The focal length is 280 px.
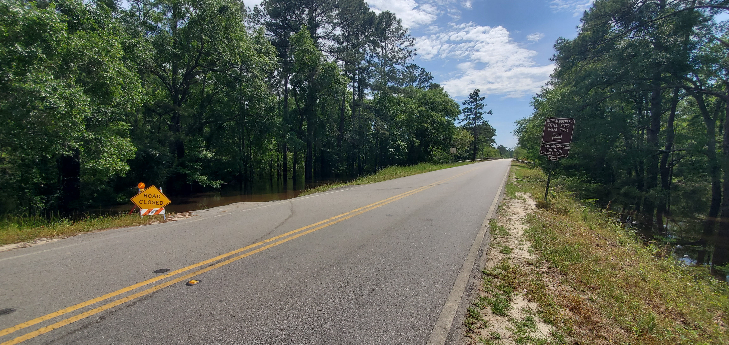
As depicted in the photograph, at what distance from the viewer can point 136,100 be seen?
11.7 meters

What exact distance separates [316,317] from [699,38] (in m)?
21.1

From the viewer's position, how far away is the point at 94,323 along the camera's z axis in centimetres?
274

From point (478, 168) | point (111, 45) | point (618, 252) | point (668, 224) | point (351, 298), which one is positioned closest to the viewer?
point (351, 298)

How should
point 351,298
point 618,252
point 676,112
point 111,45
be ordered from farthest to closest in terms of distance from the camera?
point 676,112 > point 111,45 > point 618,252 > point 351,298

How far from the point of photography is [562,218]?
809cm

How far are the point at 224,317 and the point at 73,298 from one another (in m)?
1.89

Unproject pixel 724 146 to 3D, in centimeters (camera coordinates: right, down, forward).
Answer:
(1661, -121, 1271)

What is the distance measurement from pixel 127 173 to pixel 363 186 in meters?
14.9

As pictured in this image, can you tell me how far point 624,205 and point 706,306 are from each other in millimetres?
17319

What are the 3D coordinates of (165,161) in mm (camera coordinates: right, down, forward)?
(-12652, -709, 17547)

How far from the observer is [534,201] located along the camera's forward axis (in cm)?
1091

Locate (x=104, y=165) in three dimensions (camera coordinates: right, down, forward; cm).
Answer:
(-954, -27, 1011)

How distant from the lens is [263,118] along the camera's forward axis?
22.0 meters

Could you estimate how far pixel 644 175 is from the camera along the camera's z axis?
19.5 m

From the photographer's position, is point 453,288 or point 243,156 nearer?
point 453,288

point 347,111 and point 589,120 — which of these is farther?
point 347,111

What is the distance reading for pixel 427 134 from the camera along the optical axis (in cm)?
4325

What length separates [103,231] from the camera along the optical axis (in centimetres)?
623

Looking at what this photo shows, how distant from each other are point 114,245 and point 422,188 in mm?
11501

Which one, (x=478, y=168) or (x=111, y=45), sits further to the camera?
(x=478, y=168)

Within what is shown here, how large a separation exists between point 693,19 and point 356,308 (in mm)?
19707

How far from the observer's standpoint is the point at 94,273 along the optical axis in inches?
153
